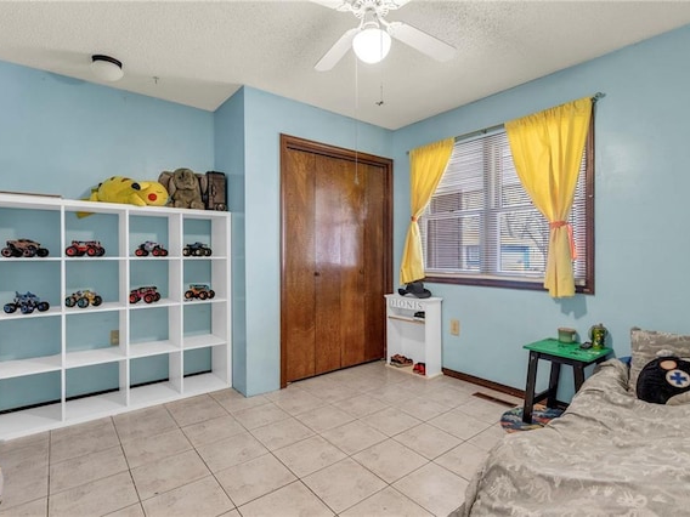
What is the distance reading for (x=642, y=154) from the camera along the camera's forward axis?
2339 mm

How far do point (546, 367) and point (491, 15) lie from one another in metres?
2.55

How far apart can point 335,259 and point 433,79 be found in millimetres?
1894

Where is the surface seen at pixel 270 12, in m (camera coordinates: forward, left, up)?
(2.17, 0.44, 1.46)

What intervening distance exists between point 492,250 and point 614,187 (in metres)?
1.05

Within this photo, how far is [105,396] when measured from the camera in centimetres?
312

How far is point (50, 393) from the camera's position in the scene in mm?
2987

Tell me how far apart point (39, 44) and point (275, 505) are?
3259 mm

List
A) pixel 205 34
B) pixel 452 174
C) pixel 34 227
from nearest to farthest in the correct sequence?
1. pixel 205 34
2. pixel 34 227
3. pixel 452 174

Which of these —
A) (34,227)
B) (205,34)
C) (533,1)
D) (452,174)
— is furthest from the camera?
(452,174)

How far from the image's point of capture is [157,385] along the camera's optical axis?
3354 mm

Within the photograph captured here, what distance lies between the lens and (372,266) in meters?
4.11

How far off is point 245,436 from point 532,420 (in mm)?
2026

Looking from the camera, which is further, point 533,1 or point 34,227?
point 34,227

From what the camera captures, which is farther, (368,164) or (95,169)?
(368,164)

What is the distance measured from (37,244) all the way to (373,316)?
3008 millimetres

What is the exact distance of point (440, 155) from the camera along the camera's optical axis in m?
3.61

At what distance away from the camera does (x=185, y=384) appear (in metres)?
3.37

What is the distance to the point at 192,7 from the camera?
2.15 metres

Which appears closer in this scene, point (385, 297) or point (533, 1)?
point (533, 1)

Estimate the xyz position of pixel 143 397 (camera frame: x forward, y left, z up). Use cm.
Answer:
(307, 165, -115)

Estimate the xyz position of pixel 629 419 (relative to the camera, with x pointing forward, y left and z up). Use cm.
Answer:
(163, -133, -75)

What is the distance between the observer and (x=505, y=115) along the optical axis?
10.2ft
